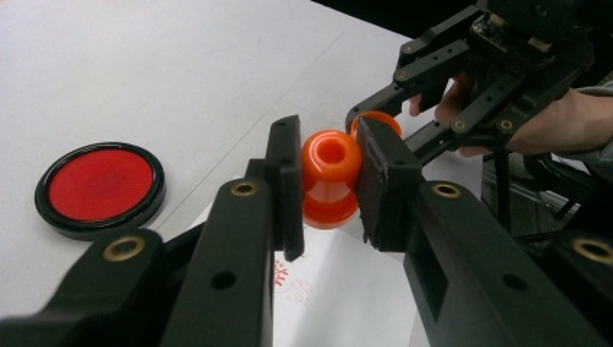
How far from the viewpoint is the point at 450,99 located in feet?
0.76

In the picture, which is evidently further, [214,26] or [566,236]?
[214,26]

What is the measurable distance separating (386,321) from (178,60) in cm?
29.1

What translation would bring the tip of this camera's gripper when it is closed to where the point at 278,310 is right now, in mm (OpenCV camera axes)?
(-21, 81, 68)

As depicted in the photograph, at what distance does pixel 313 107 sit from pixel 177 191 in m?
0.15

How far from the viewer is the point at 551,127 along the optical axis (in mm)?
197

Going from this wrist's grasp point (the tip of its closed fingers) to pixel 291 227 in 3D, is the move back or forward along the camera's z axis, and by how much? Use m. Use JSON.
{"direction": "back", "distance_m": 0.025}

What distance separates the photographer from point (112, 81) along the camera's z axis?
26.9cm

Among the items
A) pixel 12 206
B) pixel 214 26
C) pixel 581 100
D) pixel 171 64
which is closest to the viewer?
pixel 12 206

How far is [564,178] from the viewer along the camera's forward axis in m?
0.70

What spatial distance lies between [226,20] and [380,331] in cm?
36.6

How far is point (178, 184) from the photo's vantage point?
0.709 feet

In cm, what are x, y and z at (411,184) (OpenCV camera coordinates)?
(2.7, 0.3, 8.0)

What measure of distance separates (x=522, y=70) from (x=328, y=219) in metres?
0.15

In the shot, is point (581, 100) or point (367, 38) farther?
point (367, 38)

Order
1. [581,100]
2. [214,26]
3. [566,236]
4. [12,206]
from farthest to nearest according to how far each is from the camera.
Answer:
1. [214,26]
2. [581,100]
3. [12,206]
4. [566,236]

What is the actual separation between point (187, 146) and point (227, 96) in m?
0.07

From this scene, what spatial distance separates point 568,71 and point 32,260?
300 mm

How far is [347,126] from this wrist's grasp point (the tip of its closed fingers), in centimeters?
7.7

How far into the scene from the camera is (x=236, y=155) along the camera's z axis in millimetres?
243

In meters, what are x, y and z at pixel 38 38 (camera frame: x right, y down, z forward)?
(-0.246, -0.124, 0.286)

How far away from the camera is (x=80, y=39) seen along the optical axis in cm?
29.6

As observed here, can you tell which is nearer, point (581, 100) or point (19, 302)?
point (19, 302)

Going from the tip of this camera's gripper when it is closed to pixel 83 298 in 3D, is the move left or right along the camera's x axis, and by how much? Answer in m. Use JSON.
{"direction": "left", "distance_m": 0.038}

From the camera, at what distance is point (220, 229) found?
0.06 meters

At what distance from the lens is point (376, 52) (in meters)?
0.40

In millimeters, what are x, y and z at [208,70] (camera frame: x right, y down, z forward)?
(-96, -102, 307)
